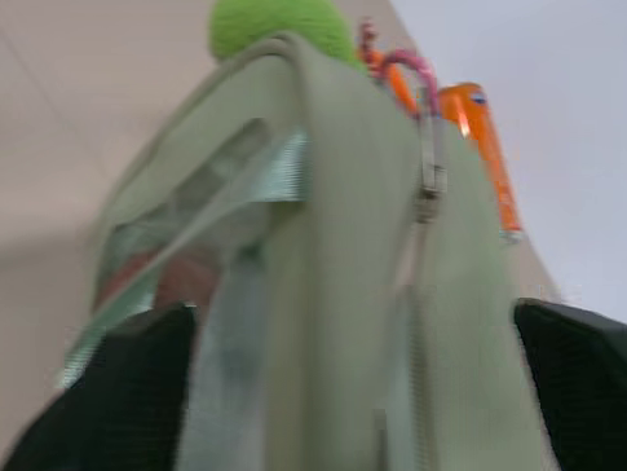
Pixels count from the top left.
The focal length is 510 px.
Of the spot at [524, 318] and the spot at [181, 170], the one in front from the camera's view is the spot at [524, 318].
Of the two, the spot at [557, 309] and the spot at [303, 45], the farther is the spot at [303, 45].
From where the picture was taken, the spot at [290, 150] is about 4 inches away.
In camera coordinates, the spot at [319, 353] has a depth of 4 inches.
Taking depth into account, the spot at [557, 309] and the spot at [111, 422] are 3 inches apart.
